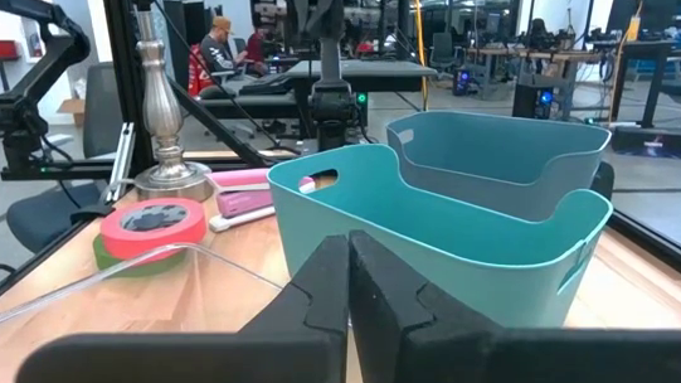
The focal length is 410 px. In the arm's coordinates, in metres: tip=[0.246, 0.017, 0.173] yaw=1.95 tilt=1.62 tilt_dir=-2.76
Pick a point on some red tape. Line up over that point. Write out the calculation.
Red tape: pixel (152, 228)
Spot straight below the gripper: below the image
Offset right in the image ~ -0.192 m
Offset up in the image ~ 0.324 m
Image right, in the arm's axes = (cos(yaw), sin(yaw)) = (cos(1.95), sin(1.95)) = (-0.370, 0.929)
Image up, in the arm's axes = (-sin(yaw), cos(yaw)) = (-0.929, -0.370)
Move = offset right * image right + offset up * image up = -0.192 * (-0.370, 0.929) + 0.324 * (-0.929, -0.370) = (-0.230, -0.298) m
Target = tip + move = (0.246, 0.017) + (-0.230, -0.298) = (0.016, -0.281) m
Length of the move = sqrt((-0.230)**2 + (-0.298)**2) = 0.376 m
Lined up before moving (within 0.02 m)? 0.376 >= 0.02, so no
